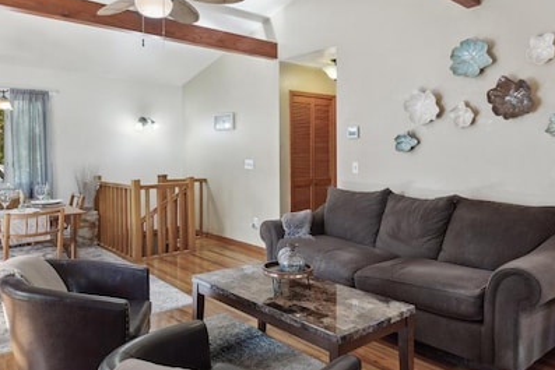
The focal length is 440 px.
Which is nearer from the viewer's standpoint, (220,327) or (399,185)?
(220,327)

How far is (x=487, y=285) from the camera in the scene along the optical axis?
263 centimetres

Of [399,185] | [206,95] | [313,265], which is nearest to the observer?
[313,265]

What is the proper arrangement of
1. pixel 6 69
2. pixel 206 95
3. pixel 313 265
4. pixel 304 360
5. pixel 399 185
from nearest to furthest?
1. pixel 304 360
2. pixel 313 265
3. pixel 399 185
4. pixel 6 69
5. pixel 206 95

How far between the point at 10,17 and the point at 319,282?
4419mm

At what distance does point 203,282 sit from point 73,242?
2.21 m

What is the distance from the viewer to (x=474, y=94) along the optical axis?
3.67m

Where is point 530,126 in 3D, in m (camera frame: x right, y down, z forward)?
(1.94, -0.46, 3.37)

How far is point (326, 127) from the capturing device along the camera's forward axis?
20.3ft

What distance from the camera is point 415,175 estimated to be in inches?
163

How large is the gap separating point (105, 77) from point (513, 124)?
552 centimetres

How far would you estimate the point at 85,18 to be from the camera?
382cm

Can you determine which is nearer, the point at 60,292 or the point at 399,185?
the point at 60,292

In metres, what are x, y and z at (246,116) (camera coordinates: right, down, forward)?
(-0.43, -0.95, 5.90)

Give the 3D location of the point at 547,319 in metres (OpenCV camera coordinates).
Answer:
(1.63, 0.80, 2.74)

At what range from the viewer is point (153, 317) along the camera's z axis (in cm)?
359

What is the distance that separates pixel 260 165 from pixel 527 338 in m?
3.73

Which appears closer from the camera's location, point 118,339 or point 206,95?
point 118,339

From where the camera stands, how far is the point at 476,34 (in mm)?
3611

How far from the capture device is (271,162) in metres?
5.55

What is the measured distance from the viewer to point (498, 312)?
8.21 ft

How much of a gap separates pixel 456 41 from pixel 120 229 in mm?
4491

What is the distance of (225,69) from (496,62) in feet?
12.5
